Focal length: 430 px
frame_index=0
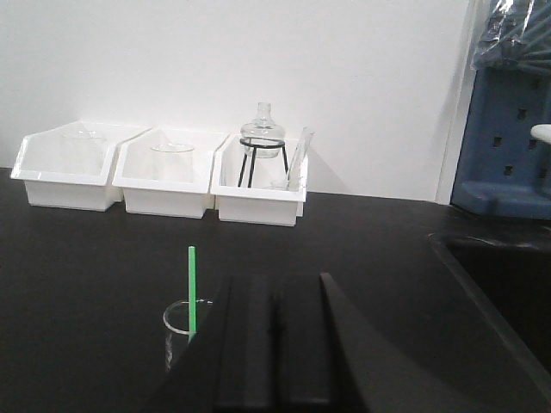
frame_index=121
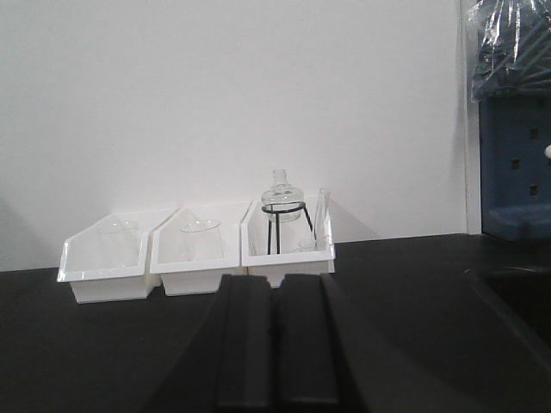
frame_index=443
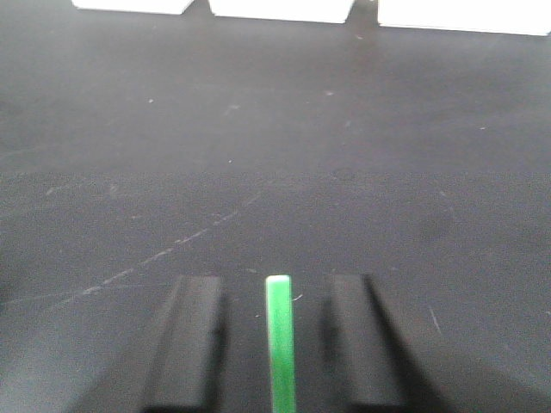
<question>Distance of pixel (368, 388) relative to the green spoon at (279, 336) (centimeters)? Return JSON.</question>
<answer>{"value_cm": 5.0}</answer>
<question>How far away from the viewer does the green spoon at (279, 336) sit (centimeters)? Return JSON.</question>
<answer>{"value_cm": 11.9}</answer>
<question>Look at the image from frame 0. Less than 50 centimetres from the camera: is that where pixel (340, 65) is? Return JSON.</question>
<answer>{"value": false}</answer>
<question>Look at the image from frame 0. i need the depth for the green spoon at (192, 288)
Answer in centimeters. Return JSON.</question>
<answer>{"value_cm": 37.3}</answer>
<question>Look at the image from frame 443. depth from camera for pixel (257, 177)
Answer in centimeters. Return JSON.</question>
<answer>{"value_cm": 26.4}</answer>
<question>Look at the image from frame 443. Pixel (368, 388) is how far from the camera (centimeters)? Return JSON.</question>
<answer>{"value_cm": 7.2}</answer>
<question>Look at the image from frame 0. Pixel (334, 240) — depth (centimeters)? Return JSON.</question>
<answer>{"value_cm": 66.5}</answer>
